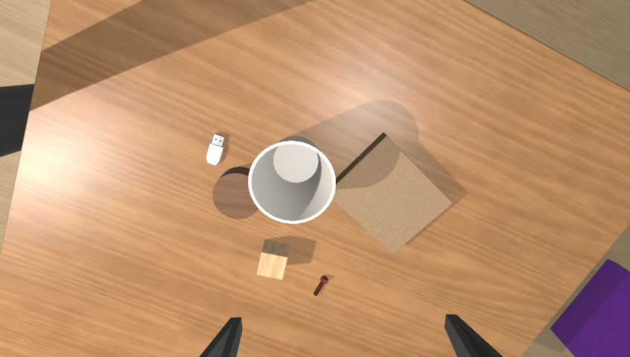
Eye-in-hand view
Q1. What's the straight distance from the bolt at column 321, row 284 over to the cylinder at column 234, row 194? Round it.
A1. Estimated: 7 inches.

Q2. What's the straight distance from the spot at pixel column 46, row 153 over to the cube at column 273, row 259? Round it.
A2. Estimated: 12 inches.

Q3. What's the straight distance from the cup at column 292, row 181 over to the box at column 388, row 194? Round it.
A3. Estimated: 5 inches.

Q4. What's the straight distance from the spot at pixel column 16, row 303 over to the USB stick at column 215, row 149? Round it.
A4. Estimated: 14 inches.

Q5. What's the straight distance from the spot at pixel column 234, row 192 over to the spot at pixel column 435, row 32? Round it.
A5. Estimated: 11 inches.

